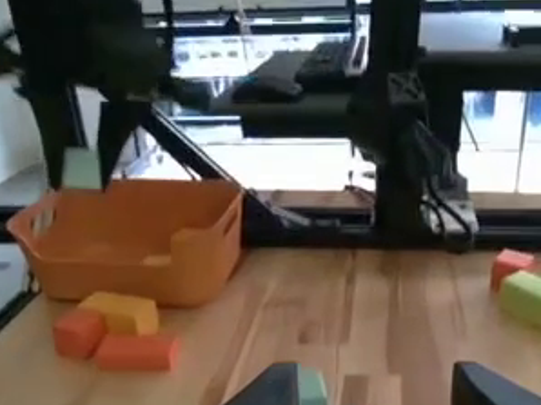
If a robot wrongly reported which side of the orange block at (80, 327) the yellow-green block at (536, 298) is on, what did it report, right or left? left
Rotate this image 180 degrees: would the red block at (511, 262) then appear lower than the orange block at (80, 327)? yes
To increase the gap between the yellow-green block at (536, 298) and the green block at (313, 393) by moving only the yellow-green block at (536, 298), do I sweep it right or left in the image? right
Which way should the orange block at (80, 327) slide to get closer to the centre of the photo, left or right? right
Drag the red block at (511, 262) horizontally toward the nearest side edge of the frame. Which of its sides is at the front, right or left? right
